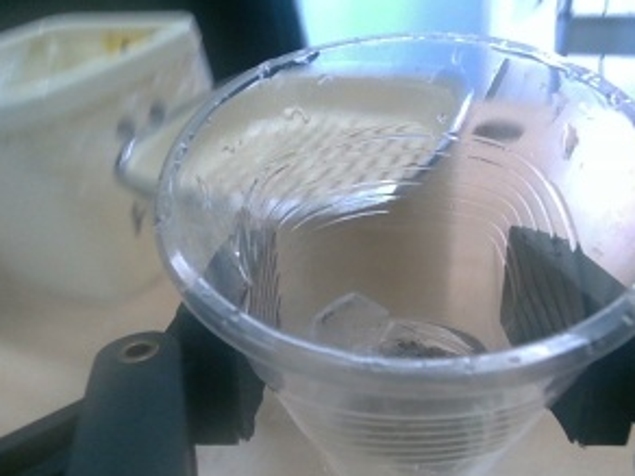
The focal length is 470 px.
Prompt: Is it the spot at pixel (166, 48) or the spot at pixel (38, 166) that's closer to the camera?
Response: The spot at pixel (38, 166)

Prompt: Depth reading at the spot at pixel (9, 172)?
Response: 0.272 m

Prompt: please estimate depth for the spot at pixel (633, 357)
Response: 0.069 m

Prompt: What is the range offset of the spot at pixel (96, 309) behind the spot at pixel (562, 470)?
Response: 0.134 m

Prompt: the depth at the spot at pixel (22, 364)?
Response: 0.299 m

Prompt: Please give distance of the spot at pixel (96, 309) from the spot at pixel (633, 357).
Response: 0.328 m

